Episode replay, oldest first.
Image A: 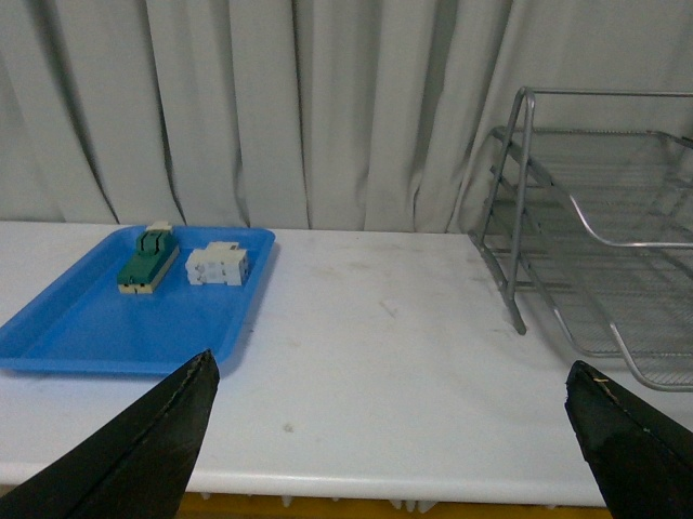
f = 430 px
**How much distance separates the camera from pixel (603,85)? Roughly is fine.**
approx. 62 centimetres

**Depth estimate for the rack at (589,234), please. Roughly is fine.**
approx. 40 centimetres

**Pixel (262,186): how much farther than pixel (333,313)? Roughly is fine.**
approx. 16 centimetres

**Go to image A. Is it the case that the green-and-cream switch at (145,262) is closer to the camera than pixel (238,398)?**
no

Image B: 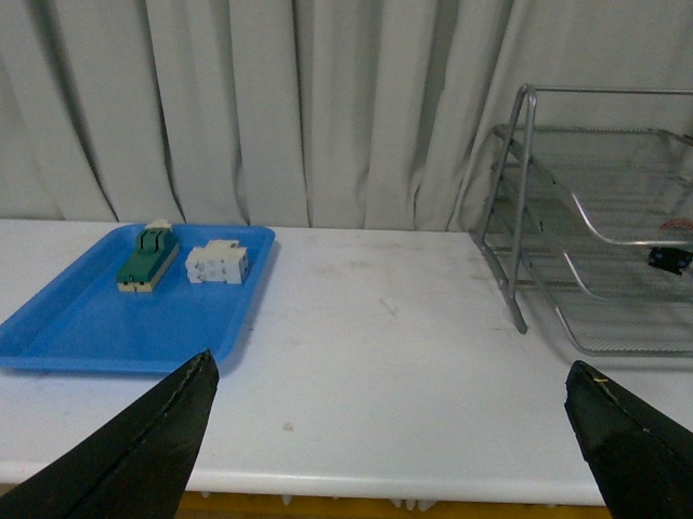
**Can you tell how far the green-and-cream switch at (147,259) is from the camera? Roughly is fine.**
approx. 61 centimetres

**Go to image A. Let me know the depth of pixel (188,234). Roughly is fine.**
approx. 71 centimetres

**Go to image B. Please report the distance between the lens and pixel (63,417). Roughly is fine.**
approx. 41 centimetres

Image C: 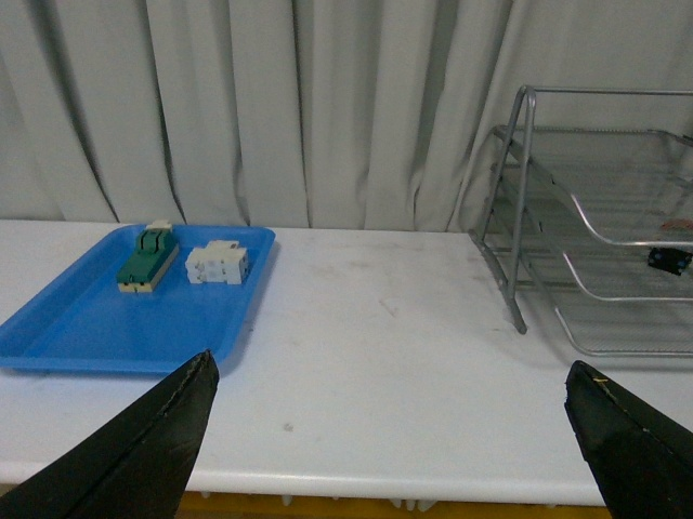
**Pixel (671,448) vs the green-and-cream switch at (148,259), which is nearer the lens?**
pixel (671,448)

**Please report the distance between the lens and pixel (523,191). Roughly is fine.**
approx. 53 centimetres

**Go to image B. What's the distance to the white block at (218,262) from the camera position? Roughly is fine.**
approx. 60 centimetres

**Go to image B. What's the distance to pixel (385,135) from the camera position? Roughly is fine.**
approx. 66 centimetres

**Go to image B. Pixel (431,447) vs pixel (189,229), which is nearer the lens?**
pixel (431,447)

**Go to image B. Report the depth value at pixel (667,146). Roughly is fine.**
approx. 65 centimetres

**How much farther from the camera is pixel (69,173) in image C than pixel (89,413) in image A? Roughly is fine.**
30 centimetres

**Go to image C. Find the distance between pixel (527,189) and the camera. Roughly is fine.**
approx. 53 centimetres

